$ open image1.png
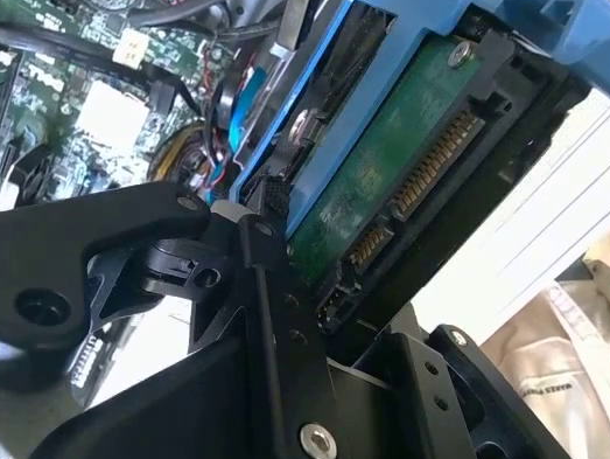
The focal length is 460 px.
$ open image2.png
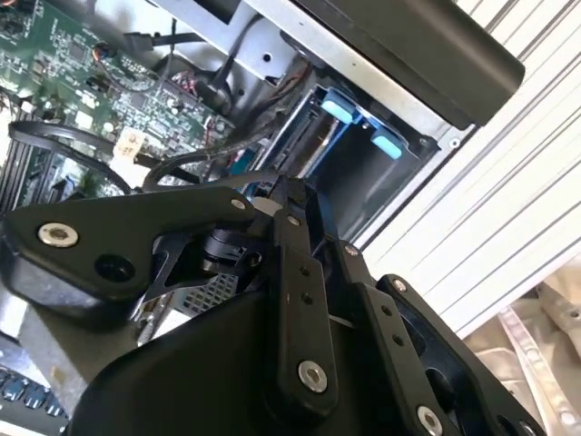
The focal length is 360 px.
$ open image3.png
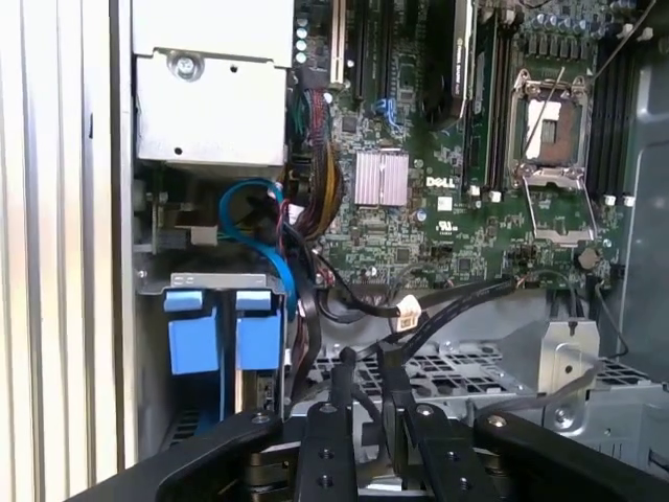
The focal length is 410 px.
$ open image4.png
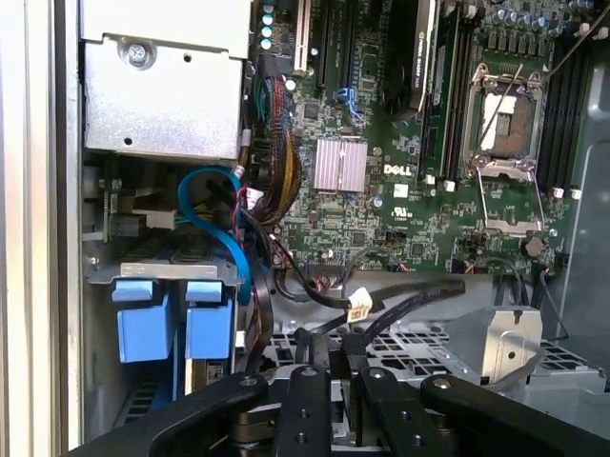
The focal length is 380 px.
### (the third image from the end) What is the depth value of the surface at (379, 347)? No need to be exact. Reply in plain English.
The camera is 77 mm from the surface at (379, 347).

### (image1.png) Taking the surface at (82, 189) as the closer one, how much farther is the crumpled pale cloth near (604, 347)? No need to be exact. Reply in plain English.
Something like 206 mm.

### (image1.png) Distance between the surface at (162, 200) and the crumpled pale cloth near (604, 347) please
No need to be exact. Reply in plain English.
I get 657 mm.

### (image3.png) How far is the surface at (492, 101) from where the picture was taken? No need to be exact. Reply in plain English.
Close to 335 mm.

